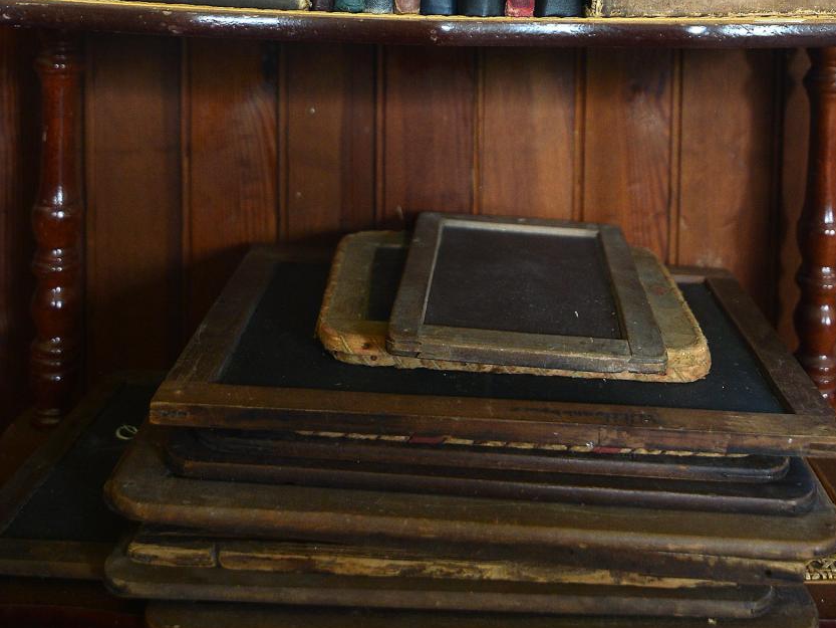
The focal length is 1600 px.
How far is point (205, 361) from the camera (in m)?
0.910
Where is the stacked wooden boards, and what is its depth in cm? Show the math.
Location: (473, 491)
Opposite edges: (113, 479), (826, 497)
Size in the image = sqrt((826 - 113)**2 + (497 - 479)**2) = 713 px
Actual size ~ 38.9 cm
Distance from the camera = focal length * actual size / size in the image = 1600 * 38.9 / 713 = 87.3 cm
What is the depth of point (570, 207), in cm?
112.2
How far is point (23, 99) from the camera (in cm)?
111.4
